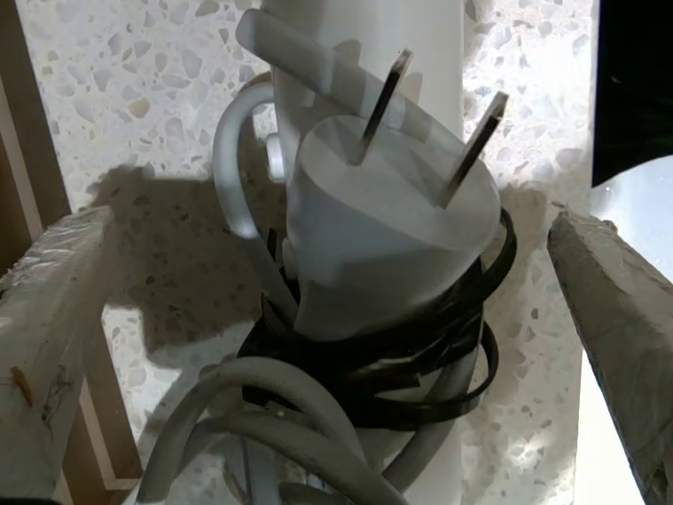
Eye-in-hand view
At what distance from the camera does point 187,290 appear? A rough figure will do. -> Around 16cm.
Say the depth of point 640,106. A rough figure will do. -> Estimated at 24cm.
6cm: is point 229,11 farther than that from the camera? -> Yes
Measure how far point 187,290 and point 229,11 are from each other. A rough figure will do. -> I'd say 7cm.
